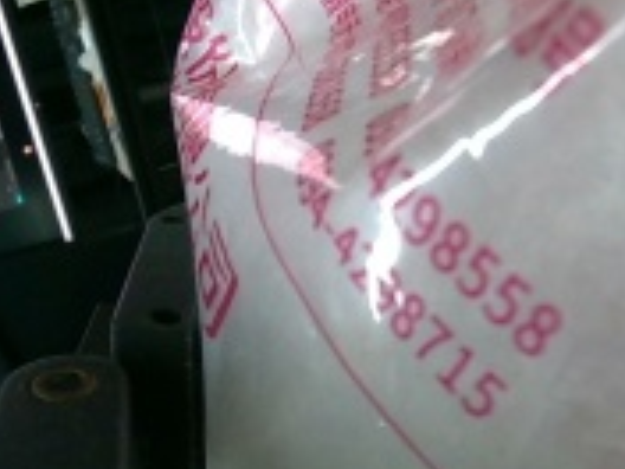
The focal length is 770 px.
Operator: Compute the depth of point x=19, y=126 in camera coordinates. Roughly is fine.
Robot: 1.7m.
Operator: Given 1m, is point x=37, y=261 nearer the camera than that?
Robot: Nope.
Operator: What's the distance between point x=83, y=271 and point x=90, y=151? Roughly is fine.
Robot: 0.3m.
